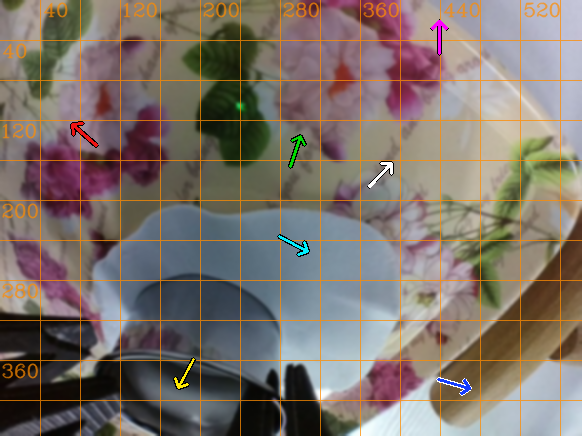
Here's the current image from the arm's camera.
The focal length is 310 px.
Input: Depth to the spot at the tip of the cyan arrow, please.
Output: 8.8 centimeters
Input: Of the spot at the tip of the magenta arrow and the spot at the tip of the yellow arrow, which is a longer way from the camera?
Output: the spot at the tip of the yellow arrow
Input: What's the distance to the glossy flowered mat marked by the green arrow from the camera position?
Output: 8.0 centimeters
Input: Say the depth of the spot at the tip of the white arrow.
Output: 8.1 centimeters
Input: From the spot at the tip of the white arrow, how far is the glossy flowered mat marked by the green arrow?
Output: 2.6 centimeters
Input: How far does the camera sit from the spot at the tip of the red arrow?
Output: 7.9 centimeters
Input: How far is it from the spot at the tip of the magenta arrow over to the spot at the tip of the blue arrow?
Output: 13.2 centimeters
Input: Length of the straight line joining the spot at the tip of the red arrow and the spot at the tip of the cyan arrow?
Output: 8.2 centimeters
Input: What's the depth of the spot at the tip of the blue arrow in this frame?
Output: 10.0 centimeters
